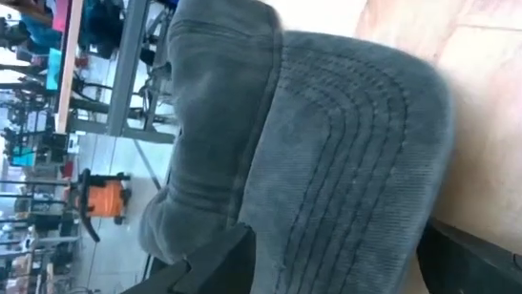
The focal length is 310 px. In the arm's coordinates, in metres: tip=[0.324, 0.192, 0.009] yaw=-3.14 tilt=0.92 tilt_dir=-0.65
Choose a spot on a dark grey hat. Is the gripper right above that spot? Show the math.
Dark grey hat: at (321, 160)
Spot straight below the gripper: (332, 226)
Offset right in the picture ≈ -0.001 m
Offset up in the picture ≈ 0.023 m
Picture right, in the arm's axes = (cos(yaw), sin(yaw)) = (cos(-3.14), sin(-3.14)) = (-1.000, -0.002)
Picture up, in the arm's axes = (-sin(yaw), cos(yaw)) = (0.002, -1.000)
Move = offset right * picture right + offset up * picture up = -0.001 * (-1.000, -0.002) + 0.023 * (0.002, -1.000) = (0.001, -0.023) m
Target = tip + move = (0.324, 0.192) + (0.001, -0.023) = (0.325, 0.169) m
Length of the move = sqrt(0.001^2 + (-0.023)^2) = 0.023 m
Lined up (within 0.02 m)? 0.023 >= 0.02, so no
